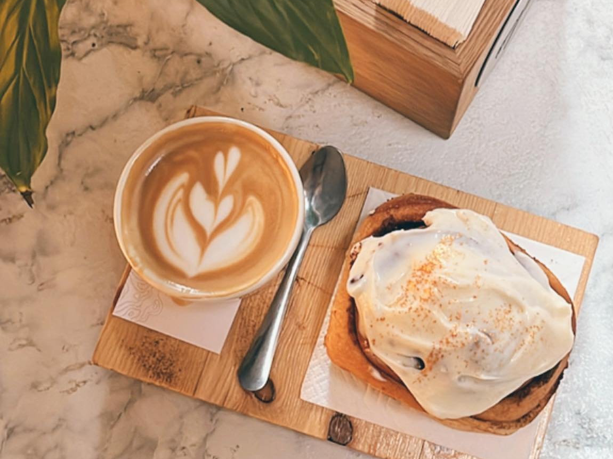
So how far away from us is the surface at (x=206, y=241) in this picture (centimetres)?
68.6 cm
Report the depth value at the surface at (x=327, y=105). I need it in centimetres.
75.1 cm
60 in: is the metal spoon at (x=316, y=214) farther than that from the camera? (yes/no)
No
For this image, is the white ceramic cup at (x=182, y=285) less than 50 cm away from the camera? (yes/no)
No
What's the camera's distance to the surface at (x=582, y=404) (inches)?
28.4 in
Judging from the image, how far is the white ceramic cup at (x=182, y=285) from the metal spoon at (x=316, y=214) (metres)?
0.082 m
